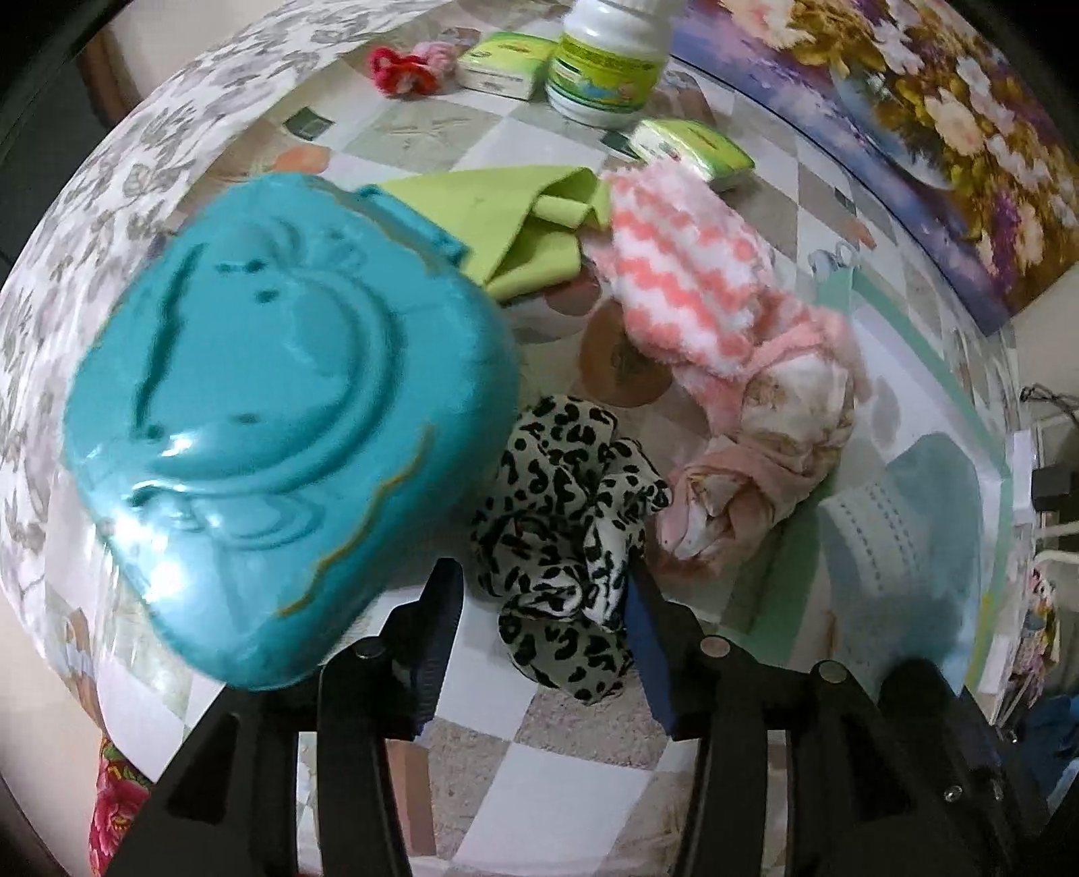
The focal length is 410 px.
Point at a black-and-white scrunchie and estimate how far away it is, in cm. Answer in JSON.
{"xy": [556, 531], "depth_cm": 11.4}
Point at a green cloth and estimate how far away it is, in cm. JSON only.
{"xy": [518, 220], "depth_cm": 13.5}
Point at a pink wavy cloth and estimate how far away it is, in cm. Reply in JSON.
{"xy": [773, 370], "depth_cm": 10.7}
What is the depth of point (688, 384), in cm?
15.2
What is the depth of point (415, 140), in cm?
15.6
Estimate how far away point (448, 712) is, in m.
0.12
